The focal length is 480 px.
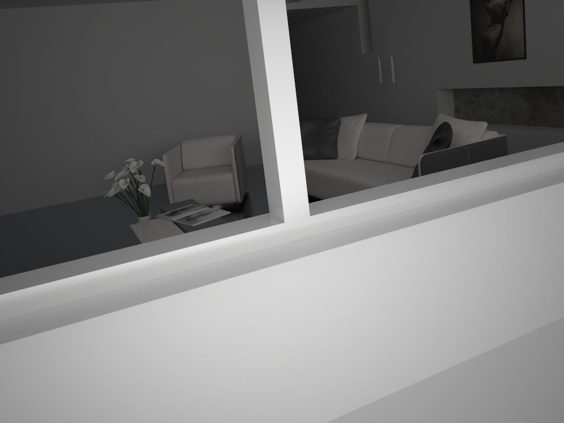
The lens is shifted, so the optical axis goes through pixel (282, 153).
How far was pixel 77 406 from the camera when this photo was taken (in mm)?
1485

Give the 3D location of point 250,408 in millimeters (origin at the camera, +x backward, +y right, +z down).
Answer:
(-1728, -113, 909)

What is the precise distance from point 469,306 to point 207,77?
18.1ft

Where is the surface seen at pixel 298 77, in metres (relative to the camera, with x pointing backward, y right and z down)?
(-10.30, 0.35, -1.60)

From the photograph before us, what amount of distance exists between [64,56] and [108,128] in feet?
3.48

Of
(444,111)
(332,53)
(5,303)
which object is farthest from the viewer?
(332,53)

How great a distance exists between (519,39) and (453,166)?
99.5 inches

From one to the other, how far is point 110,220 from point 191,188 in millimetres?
1001

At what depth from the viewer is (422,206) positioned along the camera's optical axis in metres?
1.55

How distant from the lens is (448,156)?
3480 millimetres

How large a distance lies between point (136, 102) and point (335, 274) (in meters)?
5.40

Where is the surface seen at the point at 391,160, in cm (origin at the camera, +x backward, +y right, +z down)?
(-456, 103, 6)

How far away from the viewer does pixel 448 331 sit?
81.8 inches

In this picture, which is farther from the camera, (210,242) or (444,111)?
(444,111)

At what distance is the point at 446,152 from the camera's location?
11.4ft

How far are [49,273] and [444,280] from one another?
1536 mm

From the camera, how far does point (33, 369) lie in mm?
1424

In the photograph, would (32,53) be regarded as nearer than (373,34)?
Yes

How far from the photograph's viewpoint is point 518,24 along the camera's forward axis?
520 cm

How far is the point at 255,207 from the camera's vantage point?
199 inches

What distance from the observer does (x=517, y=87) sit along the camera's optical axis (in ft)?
18.7

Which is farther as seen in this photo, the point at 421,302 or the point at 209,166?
the point at 209,166

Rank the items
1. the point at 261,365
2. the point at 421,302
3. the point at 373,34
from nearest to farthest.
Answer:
the point at 261,365 → the point at 421,302 → the point at 373,34
